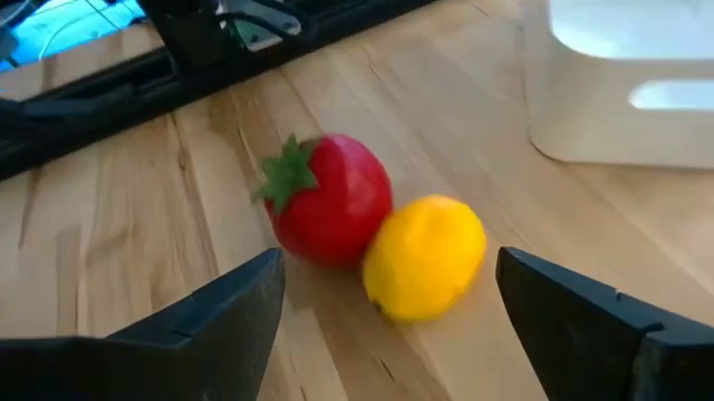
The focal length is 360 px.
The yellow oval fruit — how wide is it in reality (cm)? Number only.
4.9
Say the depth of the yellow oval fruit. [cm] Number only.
16.1
